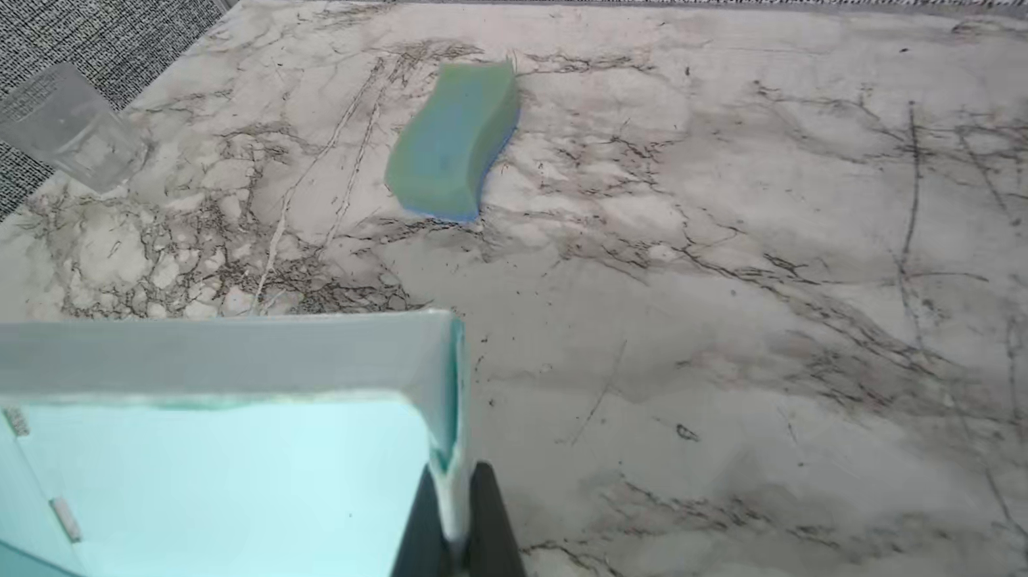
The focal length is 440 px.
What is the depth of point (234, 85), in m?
0.482
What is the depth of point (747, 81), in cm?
27.8
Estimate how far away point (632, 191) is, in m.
0.259
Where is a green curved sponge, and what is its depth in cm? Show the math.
Location: (449, 145)
Opposite edges: (422, 213), (484, 63)
Size in the image = √((484 - 422)² + (213 - 63)²) = 162 px
Real size ≈ 11.0 cm
Depth = focal length × real size / size in the image = 440 × 11.0 / 162 = 29.9 cm
